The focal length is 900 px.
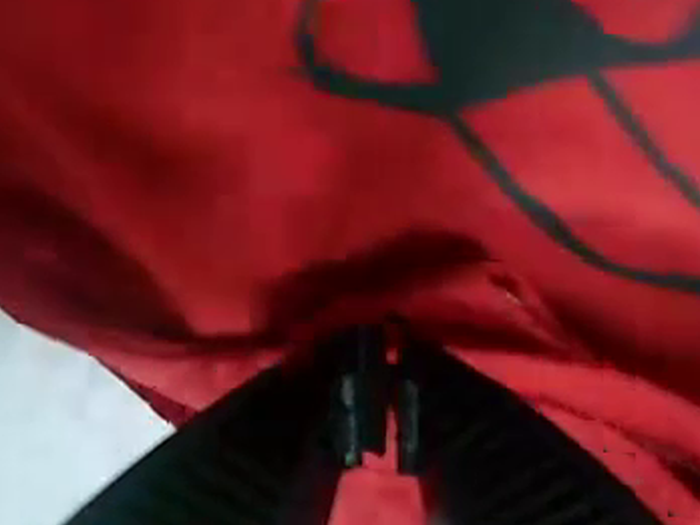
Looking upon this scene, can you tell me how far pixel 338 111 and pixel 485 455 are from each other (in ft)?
0.182

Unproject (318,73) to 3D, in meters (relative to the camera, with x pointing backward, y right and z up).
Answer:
(-0.132, -0.005, 0.028)

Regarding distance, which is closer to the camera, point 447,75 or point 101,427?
point 447,75

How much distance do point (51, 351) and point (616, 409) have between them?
98mm

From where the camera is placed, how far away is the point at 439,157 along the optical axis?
0.134 metres

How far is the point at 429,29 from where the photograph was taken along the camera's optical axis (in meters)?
0.128

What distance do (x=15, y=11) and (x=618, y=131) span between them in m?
0.089

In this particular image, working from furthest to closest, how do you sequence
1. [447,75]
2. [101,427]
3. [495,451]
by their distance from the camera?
1. [101,427]
2. [447,75]
3. [495,451]

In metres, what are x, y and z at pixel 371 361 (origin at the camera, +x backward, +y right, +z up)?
(-0.130, 0.003, -0.014)

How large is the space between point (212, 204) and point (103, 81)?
2.4 centimetres

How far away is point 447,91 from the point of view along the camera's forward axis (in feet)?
0.428

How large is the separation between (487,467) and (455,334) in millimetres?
37

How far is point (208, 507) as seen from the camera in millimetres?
98

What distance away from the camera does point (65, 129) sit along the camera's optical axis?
5.45 inches

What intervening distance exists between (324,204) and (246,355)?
27 millimetres

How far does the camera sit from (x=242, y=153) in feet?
0.451

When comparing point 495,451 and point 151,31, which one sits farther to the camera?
point 151,31

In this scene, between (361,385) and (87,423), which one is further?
(87,423)

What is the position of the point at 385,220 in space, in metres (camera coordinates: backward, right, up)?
(-0.139, 0.005, 0.006)

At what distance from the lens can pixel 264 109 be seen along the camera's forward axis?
0.442ft

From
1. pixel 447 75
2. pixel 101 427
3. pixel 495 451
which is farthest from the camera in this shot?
pixel 101 427

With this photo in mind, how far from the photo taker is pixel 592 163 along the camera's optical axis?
0.133 m

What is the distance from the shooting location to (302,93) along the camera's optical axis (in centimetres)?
13.3
